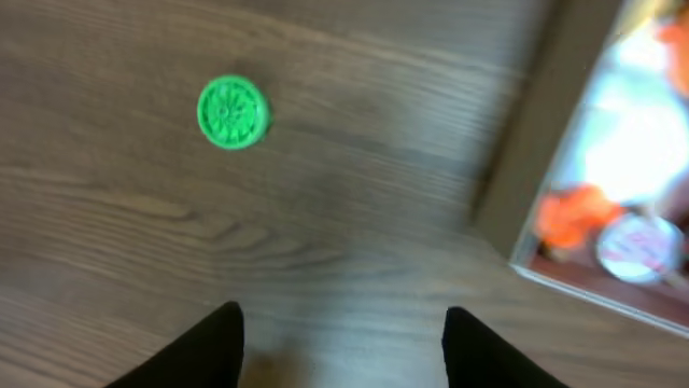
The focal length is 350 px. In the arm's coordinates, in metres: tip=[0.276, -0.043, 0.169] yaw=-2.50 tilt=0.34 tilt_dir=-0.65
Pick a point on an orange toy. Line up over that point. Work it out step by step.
Orange toy: at (577, 210)
Spot straight below the gripper: (366, 209)
Gap right in the image ~ 0.126 m
Gap up in the image ~ 0.012 m
Image right, in the arm's axes = (cos(yaw), sin(yaw)) = (cos(-2.50), sin(-2.50)) = (-0.801, -0.598)
Image up, in the arm's axes = (-sin(yaw), cos(yaw)) = (0.598, -0.801)
Move = gap right * image right + gap up * image up = 0.126 * (-0.801, -0.598) + 0.012 * (0.598, -0.801) = (-0.094, -0.085) m
Target = tip + move = (0.276, -0.043) + (-0.094, -0.085) = (0.182, -0.128) m
Distance to move = sqrt((-0.094)**2 + (-0.085)**2) = 0.127 m
Lined up already (within 0.02 m)? 0.127 >= 0.02, so no
